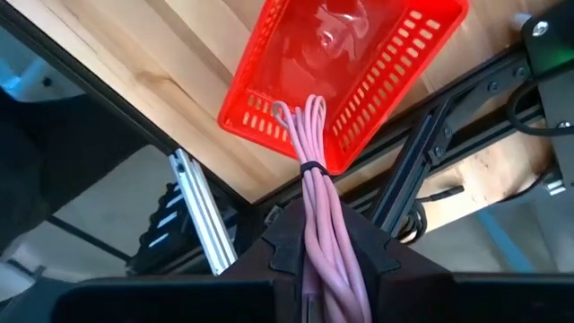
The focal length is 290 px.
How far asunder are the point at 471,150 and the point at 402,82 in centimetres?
13.5

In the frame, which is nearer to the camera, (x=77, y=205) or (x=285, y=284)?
(x=285, y=284)

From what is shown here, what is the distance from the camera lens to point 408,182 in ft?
0.82

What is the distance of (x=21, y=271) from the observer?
1.64 meters

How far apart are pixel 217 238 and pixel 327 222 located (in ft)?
0.75

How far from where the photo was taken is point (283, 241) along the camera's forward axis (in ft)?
0.24

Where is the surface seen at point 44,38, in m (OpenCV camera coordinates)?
(-0.209, -0.105, 0.242)

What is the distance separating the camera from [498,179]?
13.17 inches

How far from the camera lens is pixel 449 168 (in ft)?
1.05

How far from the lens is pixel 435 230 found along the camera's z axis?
395mm

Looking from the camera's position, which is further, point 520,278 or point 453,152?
point 453,152

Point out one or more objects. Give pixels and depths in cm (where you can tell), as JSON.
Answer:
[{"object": "pink coiled USB cable", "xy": [308, 153]}, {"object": "red basket", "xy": [345, 81], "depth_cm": 26.8}]

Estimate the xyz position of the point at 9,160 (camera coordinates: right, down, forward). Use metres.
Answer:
(-0.426, -0.004, 0.432)

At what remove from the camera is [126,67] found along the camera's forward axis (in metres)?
0.26

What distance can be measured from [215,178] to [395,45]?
0.23 m

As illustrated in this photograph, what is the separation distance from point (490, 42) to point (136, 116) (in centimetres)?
33.6

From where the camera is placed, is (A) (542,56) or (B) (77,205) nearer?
(A) (542,56)

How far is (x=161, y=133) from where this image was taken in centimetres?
30.0
